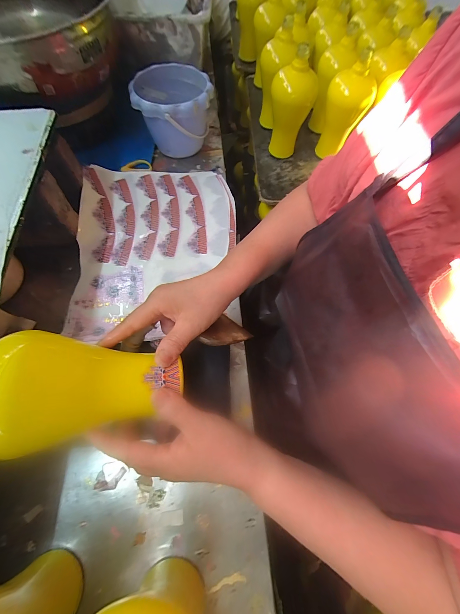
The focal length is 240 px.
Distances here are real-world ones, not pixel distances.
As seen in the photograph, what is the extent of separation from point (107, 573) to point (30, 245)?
478 millimetres

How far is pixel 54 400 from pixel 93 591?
235mm

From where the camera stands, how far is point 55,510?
29.2 centimetres

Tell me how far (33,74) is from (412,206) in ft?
1.843

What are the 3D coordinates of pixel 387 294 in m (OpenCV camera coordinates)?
(0.119, -0.009, 0.183)

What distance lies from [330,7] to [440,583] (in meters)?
1.106

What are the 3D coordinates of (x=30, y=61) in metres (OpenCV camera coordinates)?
(-0.310, -0.381, 0.376)

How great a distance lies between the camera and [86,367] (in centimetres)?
22.3

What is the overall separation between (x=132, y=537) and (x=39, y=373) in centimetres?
22.9

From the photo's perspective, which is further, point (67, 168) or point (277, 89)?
point (277, 89)

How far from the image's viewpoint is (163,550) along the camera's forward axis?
277mm

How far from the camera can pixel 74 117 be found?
1.613ft

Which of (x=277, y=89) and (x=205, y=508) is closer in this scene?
(x=205, y=508)

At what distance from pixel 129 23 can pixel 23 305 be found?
695 millimetres

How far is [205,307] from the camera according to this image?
259 mm

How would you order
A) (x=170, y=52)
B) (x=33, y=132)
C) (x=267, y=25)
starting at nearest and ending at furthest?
(x=33, y=132), (x=170, y=52), (x=267, y=25)

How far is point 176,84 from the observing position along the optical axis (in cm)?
53.6

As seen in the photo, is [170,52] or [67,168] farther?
[170,52]

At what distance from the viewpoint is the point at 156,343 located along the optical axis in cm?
29.0

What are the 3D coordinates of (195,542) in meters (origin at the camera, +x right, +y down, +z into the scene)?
(-0.040, 0.274, 0.283)

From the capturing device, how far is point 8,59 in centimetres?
36.0

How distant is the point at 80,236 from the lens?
426 mm

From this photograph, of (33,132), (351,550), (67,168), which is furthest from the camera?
(67,168)
